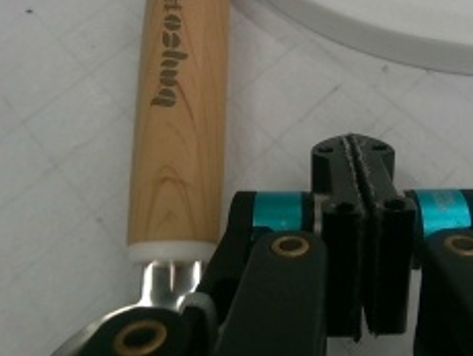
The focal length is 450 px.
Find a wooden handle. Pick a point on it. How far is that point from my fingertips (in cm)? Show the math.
Where the fingertips would meet: at (337, 183), depth ≈ 11.2 cm
Wooden handle: at (175, 180), depth ≈ 9.8 cm
Forward = object depth − fingertip depth = 9.8 − 11.2 = -1.4 cm
Right of the fingertips ≈ -3.6 cm
Down from the fingertips ≈ -0.2 cm
Straight-line distance = √(forward² + right² + down²) = √((-1.4)² + (-3.6)² + (-0.2)²) = 3.9 cm
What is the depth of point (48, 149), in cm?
12.7
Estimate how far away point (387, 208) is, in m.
0.075
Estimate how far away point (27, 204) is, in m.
0.120
